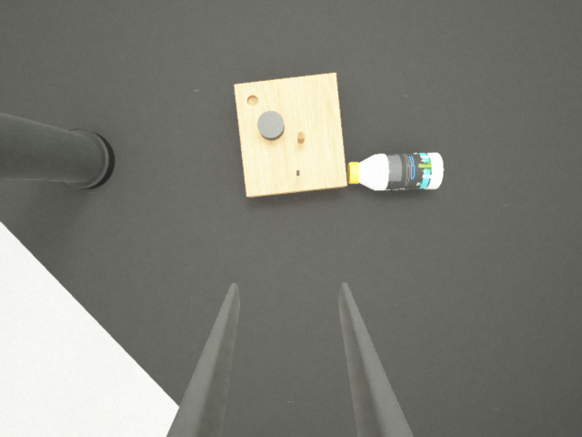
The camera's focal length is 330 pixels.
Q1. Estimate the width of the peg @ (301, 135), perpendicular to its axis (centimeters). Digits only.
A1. 1

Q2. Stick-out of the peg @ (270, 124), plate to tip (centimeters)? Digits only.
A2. 2

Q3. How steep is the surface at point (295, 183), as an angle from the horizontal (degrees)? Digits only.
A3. 0

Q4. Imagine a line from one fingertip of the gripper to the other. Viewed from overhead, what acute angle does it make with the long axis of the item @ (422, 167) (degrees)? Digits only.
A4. 1

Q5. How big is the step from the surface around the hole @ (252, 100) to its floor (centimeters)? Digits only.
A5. 1

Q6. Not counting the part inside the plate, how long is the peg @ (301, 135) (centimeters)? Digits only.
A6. 3

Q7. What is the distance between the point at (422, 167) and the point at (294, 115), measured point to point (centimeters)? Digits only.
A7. 19

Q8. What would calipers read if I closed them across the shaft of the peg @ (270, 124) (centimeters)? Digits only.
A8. 4

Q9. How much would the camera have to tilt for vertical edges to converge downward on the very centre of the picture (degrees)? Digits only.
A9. 3

